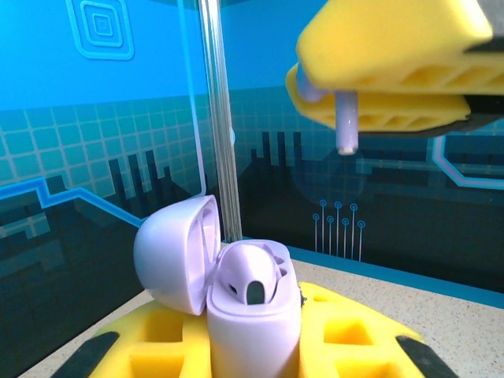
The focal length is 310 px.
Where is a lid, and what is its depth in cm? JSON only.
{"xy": [177, 242], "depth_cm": 6.0}
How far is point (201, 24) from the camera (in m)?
0.735
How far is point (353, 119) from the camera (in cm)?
8.5
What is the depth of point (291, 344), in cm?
5.8
